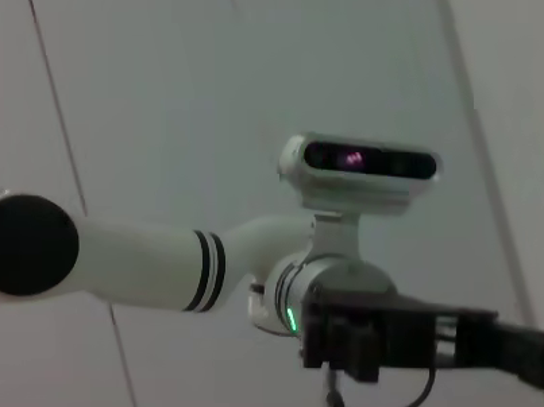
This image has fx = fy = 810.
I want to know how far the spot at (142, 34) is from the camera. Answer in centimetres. Around 145.4 centimetres.
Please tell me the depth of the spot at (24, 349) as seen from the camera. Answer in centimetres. Roughly 152.8 centimetres from the viewpoint.
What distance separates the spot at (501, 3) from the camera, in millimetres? The depth is 1114 millimetres.
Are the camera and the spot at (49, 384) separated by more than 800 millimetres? yes
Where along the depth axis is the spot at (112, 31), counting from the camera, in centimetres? Depth: 145.7 centimetres.
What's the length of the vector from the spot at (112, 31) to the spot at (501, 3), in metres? My estimate is 0.691 metres.
